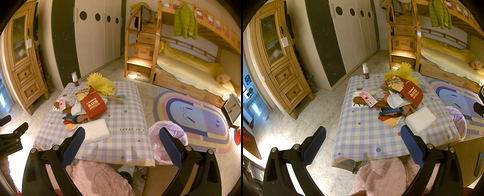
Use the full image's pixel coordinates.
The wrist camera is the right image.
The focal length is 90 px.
the red paper bag at column 410, row 90 ↔ the dark blue wrapper at column 390, row 111 distance	4.2 inches.
the pink card packet at column 368, row 98 ↔ the white foam block at column 420, row 120 distance	8.0 inches.
the checked table at column 372, row 135 ↔ the small brown bottle at column 365, row 72 distance	13.4 inches.
the surface at column 418, row 148 ↔ the surface at column 329, row 174 distance	29.2 inches.
the surface at column 391, row 56 ↔ the surface at column 372, row 141 distance	55.1 inches.
the surface at column 336, row 96 ↔ the surface at column 339, row 32 distance	36.0 inches.
the dark blue wrapper at column 390, row 111 depth estimate	11.4 inches.
